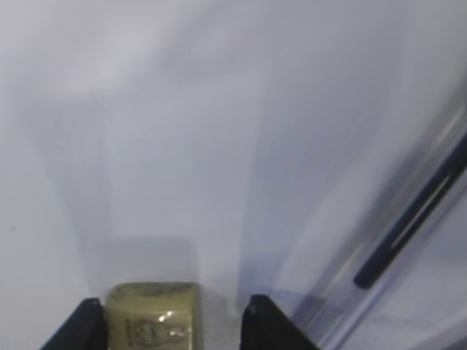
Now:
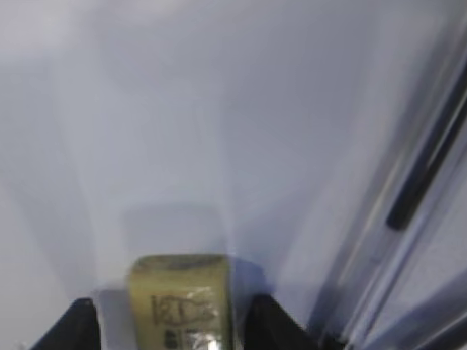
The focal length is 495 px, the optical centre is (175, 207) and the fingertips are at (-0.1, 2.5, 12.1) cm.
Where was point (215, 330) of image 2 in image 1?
out of view
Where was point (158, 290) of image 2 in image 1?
[132, 314]
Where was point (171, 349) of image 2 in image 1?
out of view
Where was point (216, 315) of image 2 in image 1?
[186, 337]
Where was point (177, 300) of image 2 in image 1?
[150, 323]
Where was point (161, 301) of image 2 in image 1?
[135, 324]
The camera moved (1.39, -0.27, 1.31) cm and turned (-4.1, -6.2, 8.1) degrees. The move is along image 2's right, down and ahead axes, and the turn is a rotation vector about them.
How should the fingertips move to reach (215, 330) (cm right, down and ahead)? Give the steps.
Same point in image 1: out of view, so can't triangulate
Estimated depth ≈ 11.0 cm
Right of the camera = (x - centre x) · depth / focal length = (215 - 175) · 11.0 / 495 = 0.9 cm
Down from the camera = (y - centre y) · depth / focal length = (330 - 207) · 11.0 / 495 = 2.7 cm
Offset = (right, down, depth) - fingertips = (0.9, 2.7, 11.0) - (-0.1, 2.5, 12.1) = (1.0, 0.2, -1.1) cm
Would the fingertips close on that exact spot? yes
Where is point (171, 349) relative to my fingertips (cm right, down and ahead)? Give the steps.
Same point in image 1: out of view, so can't triangulate
Estimated depth ≈ 11.4 cm
Right of the camera = (x - centre x) · depth / focal length = (171 - 175) · 11.4 / 495 = -0.1 cm
Down from the camera = (y - centre y) · depth / focal length = (349 - 207) · 11.4 / 495 = 3.3 cm
Offset = (right, down, depth) - fingertips = (-0.1, 3.3, 11.4) - (-0.1, 2.5, 12.1) = (0.0, 0.8, -0.7) cm
Would the fingertips close on that exact spot? yes
